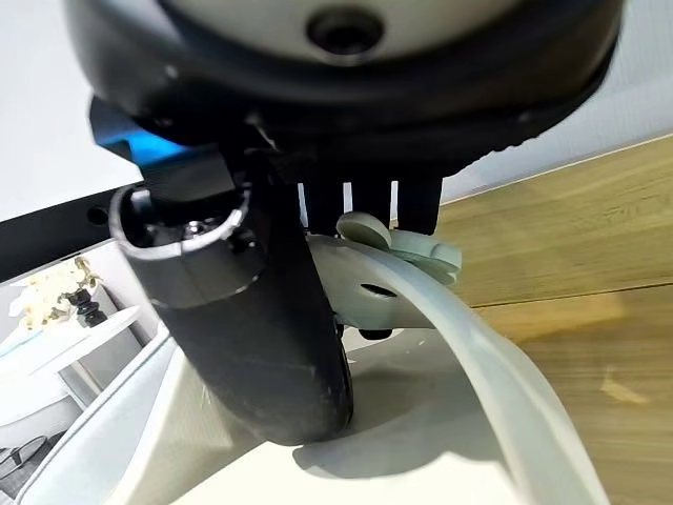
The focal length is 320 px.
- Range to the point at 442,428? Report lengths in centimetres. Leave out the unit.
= 9.0
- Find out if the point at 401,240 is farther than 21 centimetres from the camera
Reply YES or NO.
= NO
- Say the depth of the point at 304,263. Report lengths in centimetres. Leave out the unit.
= 6.6
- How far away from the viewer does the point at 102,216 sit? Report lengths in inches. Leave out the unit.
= 5.4
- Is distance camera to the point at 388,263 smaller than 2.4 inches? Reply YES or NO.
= NO
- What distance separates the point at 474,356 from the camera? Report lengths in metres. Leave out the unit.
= 0.071
